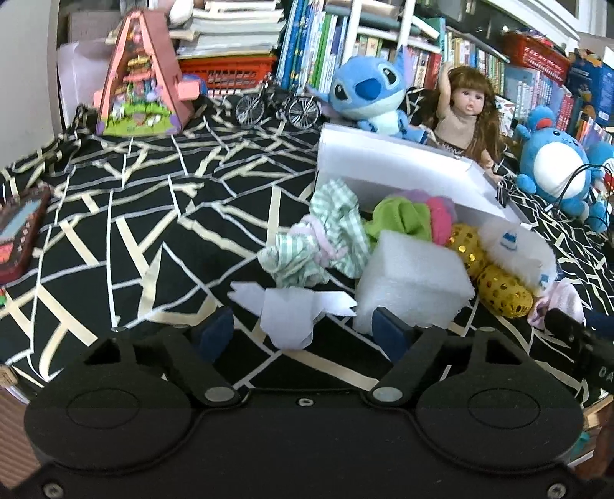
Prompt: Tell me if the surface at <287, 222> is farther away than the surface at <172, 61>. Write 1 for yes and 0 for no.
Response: 0

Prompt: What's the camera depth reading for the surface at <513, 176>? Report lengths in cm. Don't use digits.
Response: fifty-five centimetres

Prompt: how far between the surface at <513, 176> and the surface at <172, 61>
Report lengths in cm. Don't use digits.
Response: seventy-nine centimetres

